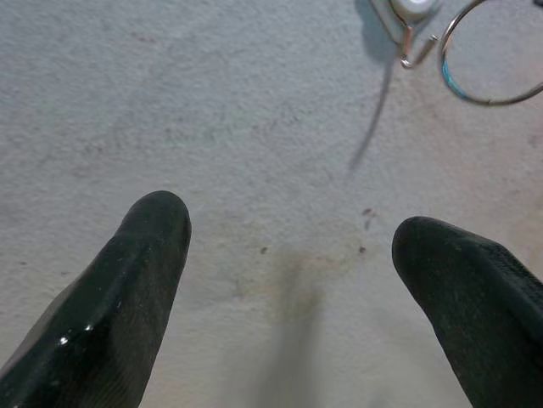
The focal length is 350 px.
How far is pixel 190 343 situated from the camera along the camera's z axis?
0.20 metres

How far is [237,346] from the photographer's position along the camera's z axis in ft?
0.69

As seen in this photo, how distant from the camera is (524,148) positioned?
0.22 metres

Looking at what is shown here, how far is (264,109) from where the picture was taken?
0.508 feet

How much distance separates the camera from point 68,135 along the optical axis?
0.439 ft

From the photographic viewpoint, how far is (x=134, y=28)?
12.7 cm

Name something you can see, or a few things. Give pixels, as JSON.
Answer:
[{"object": "thin metal key ring", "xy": [492, 59]}]

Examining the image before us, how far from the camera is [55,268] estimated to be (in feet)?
0.50

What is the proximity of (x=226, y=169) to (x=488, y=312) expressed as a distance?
0.12 meters

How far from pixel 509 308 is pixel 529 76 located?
19.1 cm

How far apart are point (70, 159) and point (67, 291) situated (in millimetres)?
92

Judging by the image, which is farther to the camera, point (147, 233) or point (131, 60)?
point (131, 60)

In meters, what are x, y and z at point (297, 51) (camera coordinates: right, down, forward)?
(0.010, -0.065, 0.149)

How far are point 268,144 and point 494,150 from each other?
0.14 metres

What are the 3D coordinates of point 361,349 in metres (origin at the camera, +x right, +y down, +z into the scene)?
(0.062, 0.106, 0.248)

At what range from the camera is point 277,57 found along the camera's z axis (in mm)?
147

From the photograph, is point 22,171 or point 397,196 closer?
point 22,171
